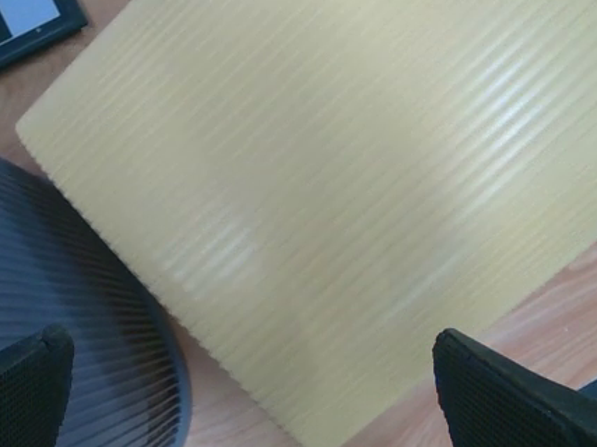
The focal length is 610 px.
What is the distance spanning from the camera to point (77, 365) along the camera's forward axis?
256mm

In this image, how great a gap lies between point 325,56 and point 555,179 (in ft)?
0.303

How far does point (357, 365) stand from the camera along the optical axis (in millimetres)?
223

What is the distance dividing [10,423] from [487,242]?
168 millimetres

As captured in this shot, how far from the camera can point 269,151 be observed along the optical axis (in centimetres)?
22.1

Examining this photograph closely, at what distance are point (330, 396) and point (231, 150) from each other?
9.8cm

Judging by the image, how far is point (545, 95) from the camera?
0.219 m

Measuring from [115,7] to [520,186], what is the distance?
34.3cm

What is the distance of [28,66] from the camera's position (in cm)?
43.2

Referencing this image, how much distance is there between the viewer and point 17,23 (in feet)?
1.370

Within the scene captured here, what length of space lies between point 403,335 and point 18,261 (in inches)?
6.52

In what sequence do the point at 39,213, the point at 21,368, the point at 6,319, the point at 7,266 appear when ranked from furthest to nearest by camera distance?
the point at 39,213 → the point at 7,266 → the point at 6,319 → the point at 21,368

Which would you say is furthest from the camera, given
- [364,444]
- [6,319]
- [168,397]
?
[364,444]

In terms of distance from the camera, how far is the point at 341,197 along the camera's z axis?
0.720 feet

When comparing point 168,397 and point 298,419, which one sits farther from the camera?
point 168,397

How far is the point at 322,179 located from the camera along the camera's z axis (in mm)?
220

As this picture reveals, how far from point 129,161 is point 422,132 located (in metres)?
0.109

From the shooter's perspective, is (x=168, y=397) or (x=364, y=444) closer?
(x=168, y=397)

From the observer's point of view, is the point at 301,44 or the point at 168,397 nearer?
the point at 301,44

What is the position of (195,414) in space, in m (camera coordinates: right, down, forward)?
(-0.070, 0.128, 0.395)

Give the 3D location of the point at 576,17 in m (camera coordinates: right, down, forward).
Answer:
(0.096, -0.071, 0.220)

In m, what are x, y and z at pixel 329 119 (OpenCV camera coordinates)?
(0.010, -0.037, 0.220)

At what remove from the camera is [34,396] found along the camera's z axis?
116mm
